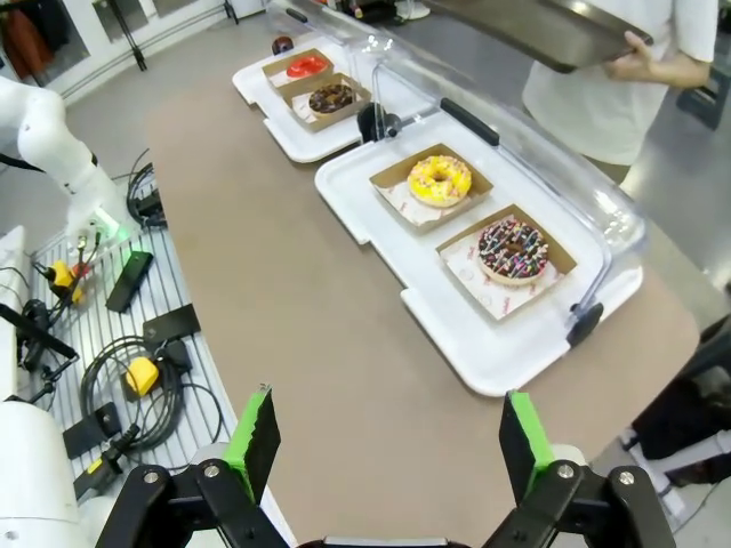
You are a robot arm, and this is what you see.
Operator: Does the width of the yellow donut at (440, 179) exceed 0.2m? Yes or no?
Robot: no
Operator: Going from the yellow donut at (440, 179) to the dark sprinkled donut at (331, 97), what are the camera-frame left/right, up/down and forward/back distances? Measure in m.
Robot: left: 0.183m, then up: 0.207m, then forward: 0.141m
